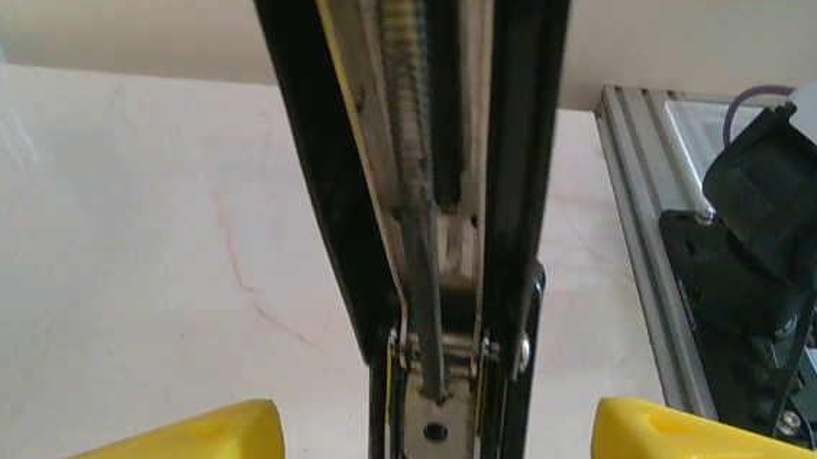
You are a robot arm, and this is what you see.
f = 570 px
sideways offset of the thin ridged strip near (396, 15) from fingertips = Left 0.2 inches.
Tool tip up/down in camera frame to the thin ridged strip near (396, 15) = Up.
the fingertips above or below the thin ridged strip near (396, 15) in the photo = Below.
